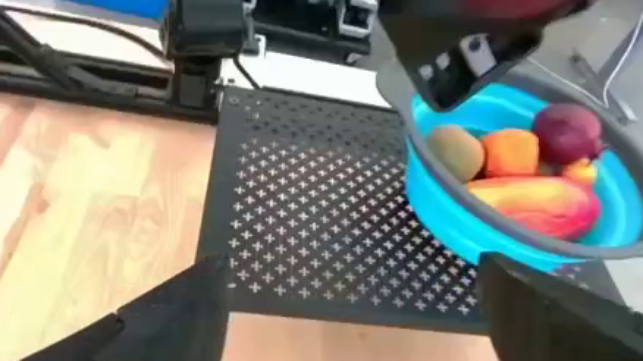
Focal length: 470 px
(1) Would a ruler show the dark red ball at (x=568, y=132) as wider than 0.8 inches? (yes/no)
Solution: Yes
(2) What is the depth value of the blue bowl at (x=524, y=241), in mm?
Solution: 279
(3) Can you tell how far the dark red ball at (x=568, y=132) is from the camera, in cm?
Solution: 34.7
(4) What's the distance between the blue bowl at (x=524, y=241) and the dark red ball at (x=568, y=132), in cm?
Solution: 11.9
